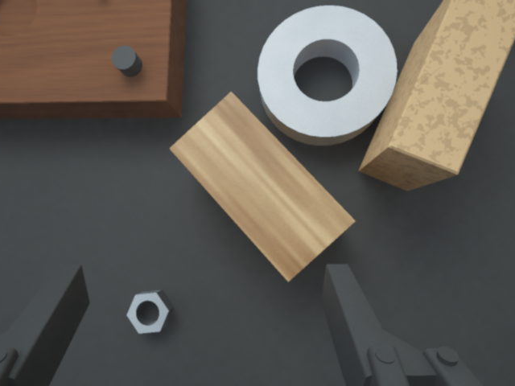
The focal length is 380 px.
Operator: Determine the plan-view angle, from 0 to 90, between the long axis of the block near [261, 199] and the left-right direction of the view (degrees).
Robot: 48
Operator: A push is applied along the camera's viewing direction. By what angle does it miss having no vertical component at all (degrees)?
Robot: 83
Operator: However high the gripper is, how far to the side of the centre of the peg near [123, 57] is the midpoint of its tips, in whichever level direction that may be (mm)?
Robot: 111
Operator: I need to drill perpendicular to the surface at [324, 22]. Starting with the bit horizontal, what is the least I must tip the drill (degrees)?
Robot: 90
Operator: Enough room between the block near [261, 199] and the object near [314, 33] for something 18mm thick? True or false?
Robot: False
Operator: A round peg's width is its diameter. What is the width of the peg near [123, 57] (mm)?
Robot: 12
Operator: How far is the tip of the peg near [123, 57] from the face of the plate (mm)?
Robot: 9
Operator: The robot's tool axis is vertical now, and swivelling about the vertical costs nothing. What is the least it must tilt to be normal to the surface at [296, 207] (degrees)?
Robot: 0
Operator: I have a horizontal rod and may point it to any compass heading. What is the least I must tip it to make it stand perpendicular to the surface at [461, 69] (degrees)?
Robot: 90
